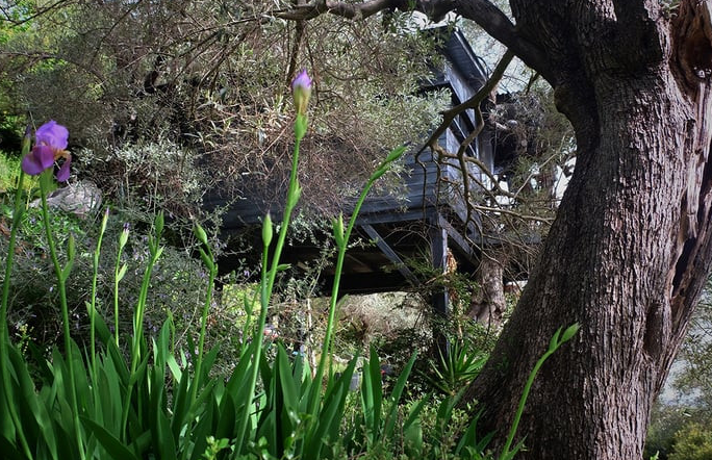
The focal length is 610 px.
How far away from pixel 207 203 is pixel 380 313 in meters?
6.64

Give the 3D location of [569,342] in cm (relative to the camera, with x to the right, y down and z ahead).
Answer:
(83, 44, 235)

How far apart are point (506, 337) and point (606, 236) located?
1.99 feet

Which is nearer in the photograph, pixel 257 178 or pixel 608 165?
pixel 608 165

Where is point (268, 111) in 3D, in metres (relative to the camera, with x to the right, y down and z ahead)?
(-0.68, -0.92, 4.71)

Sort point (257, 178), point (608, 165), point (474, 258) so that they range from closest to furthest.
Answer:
point (608, 165)
point (257, 178)
point (474, 258)

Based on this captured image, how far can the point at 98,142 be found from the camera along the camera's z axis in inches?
244

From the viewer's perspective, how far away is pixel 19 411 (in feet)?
4.43

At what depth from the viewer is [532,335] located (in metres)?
2.51

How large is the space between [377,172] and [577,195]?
1886mm

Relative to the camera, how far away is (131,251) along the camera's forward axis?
5.34 m

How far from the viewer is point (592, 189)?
2620mm

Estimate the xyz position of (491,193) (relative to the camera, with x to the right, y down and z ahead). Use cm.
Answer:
(140, -38, 622)

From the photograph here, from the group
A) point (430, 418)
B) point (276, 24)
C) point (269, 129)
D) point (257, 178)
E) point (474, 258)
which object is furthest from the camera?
point (474, 258)

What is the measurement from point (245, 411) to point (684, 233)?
2288 mm

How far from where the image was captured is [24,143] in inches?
42.9

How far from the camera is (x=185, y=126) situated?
663 cm

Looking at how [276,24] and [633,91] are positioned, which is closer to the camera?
[633,91]

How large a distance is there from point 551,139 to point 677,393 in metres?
4.90

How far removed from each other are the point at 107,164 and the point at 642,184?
5.56 meters

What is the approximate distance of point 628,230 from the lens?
246 centimetres

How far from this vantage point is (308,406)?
156 cm
